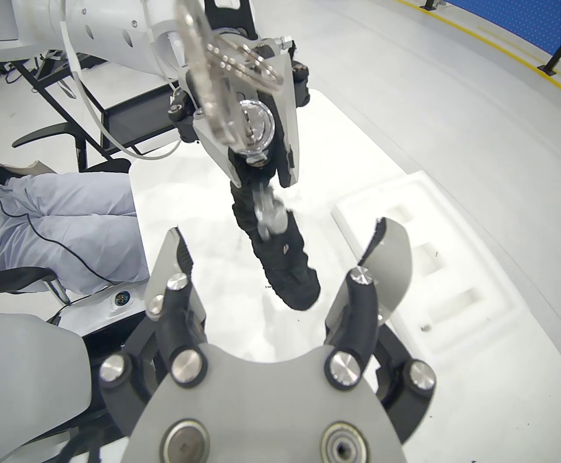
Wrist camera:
<question>what depth is the spot at [154, 70] at
Report lengths in m.</question>
<answer>0.240 metres.</answer>
<question>what depth is the spot at [413, 220] at
Report lengths in m.</question>
<answer>0.390 metres.</answer>
<question>what depth is the spot at [364, 50] at
Report lengths in m.</question>
<answer>1.807 metres.</answer>
<question>what depth is the spot at [428, 397] at
Report lengths in m.</question>
<answer>0.061 metres.</answer>
<question>what depth is the spot at [194, 198] at
Report lengths in m.</question>
<answer>0.495 metres.</answer>
<question>what depth is the spot at [452, 133] at
Report lengths in m.</question>
<answer>1.288 metres.</answer>
<question>Estimate the real-world distance between the spot at [154, 70] and the spot at [465, 73]. Report lengths in m.</question>
<answer>2.425 metres.</answer>
